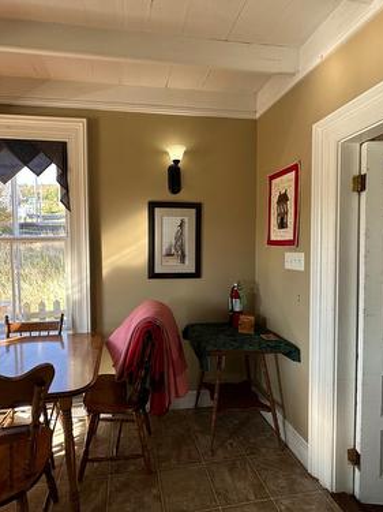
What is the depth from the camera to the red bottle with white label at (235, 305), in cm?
242.6
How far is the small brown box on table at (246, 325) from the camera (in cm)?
225.8
